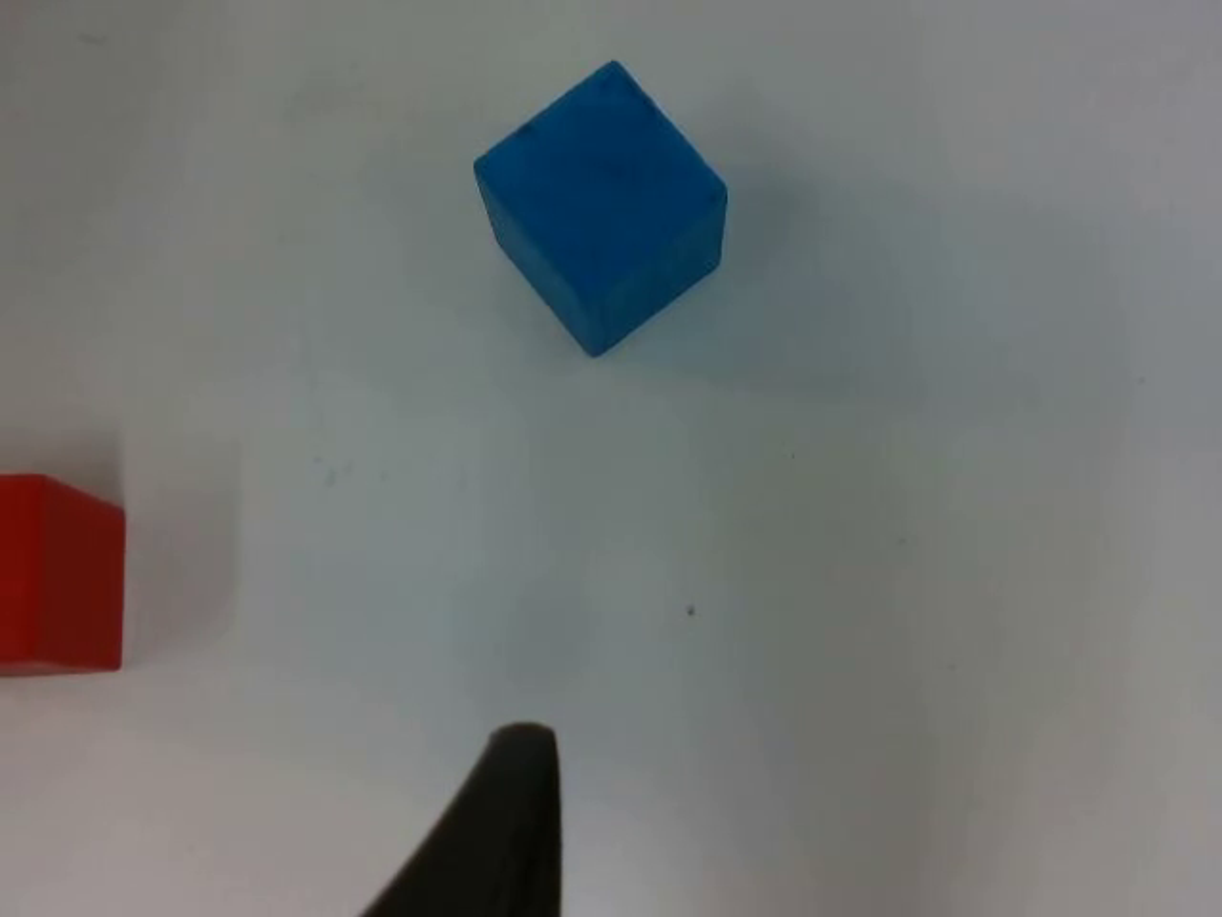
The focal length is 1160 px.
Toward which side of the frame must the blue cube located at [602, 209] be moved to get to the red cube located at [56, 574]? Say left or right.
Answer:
Left
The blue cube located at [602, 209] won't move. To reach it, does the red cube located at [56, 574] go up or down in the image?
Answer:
Up
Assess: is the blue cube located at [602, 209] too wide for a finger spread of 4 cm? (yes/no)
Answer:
Yes
